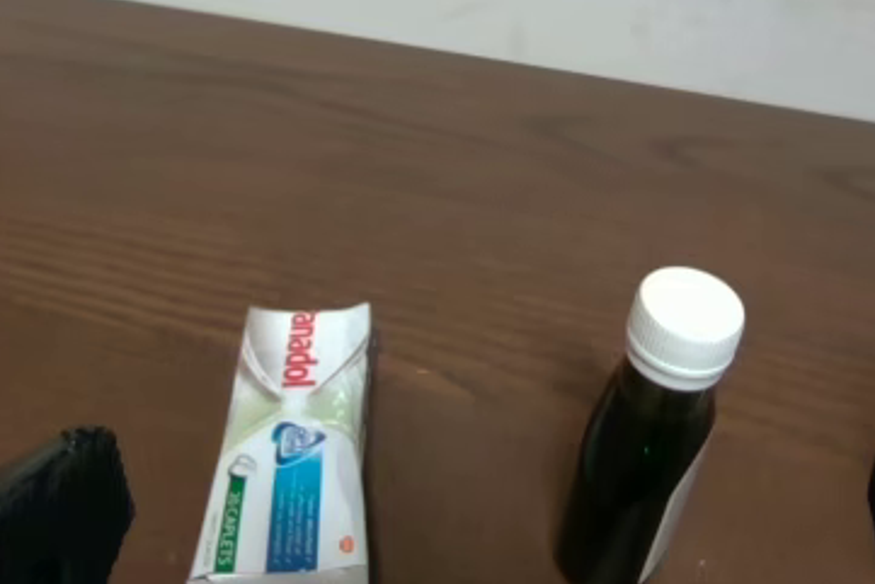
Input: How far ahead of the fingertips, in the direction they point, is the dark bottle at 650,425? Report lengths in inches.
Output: approximately 3.8in
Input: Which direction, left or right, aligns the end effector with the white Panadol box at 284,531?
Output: left
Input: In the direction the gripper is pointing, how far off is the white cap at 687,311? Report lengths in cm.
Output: approximately 10.6cm
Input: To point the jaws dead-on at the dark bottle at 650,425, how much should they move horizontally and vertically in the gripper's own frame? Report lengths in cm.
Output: right 4.8cm; down 8.5cm
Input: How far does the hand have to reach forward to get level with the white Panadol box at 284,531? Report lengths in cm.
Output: approximately 9.3cm
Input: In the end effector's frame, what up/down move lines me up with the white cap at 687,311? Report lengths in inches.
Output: down 2.1in
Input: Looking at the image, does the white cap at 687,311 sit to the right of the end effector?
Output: yes
